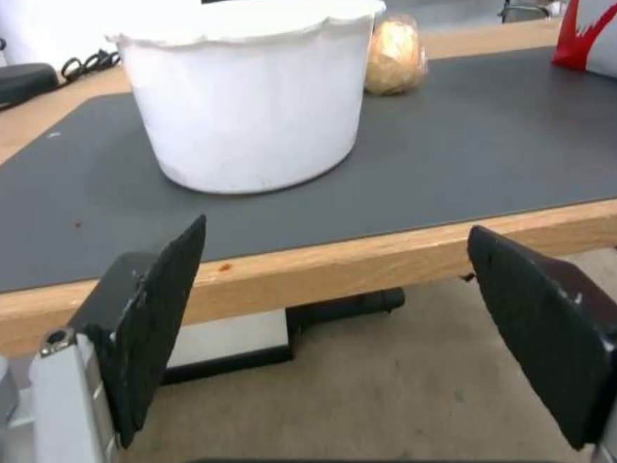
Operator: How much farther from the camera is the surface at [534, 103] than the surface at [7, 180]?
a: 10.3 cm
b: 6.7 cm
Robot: b
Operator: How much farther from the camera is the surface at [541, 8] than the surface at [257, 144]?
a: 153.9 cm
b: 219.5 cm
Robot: a
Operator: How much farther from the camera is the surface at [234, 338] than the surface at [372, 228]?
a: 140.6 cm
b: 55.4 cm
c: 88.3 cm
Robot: c
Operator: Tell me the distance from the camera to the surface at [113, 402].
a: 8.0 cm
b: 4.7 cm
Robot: a
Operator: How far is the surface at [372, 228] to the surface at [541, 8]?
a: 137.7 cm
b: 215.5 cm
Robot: b
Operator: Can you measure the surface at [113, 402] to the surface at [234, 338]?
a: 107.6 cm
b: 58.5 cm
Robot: a
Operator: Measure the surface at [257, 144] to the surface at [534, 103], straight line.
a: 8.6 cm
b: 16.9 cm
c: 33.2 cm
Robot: c
